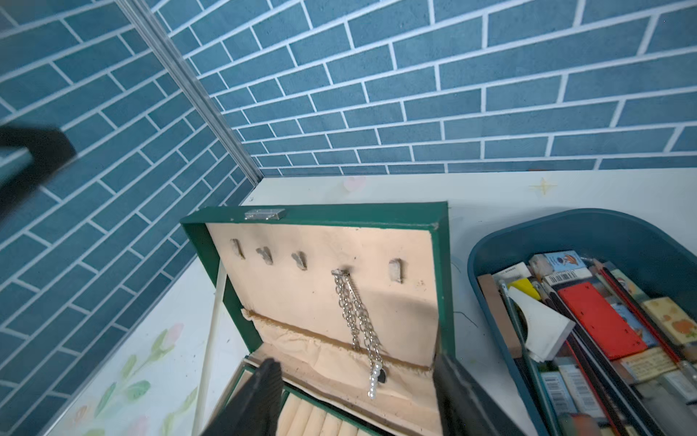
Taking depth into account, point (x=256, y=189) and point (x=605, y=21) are 27.3 in apart.
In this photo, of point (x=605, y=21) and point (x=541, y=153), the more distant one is point (x=541, y=153).
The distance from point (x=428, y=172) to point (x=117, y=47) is 26.3 in.
